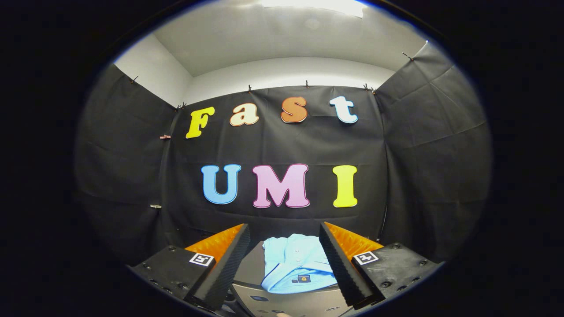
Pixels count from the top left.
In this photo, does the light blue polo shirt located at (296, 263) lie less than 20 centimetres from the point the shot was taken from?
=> nope
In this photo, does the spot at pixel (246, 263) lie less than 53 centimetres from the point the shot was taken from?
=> yep
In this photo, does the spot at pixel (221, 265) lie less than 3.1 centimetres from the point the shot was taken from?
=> nope
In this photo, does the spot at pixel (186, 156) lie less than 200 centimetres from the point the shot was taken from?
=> yep
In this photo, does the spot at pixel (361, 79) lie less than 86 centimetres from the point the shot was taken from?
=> nope
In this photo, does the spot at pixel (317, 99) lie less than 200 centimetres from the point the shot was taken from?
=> yep
